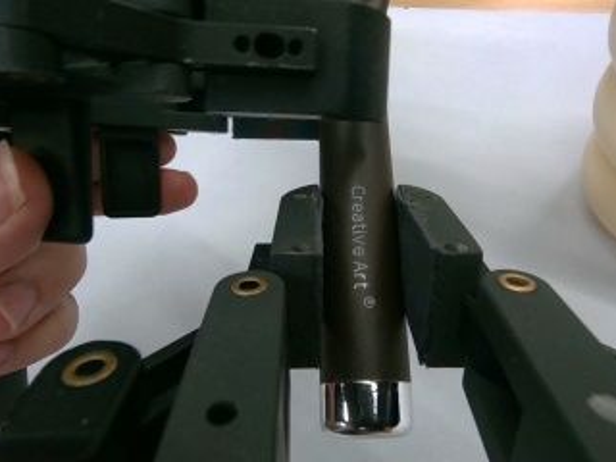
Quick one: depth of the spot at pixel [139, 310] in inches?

9.8

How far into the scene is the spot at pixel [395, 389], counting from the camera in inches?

3.1

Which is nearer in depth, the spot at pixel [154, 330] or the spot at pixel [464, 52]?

spot at pixel [154, 330]

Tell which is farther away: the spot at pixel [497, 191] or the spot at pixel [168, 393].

spot at pixel [497, 191]

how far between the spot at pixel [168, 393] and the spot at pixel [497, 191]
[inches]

7.7

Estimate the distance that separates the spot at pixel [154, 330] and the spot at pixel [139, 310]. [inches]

0.8

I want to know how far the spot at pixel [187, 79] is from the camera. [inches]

2.9

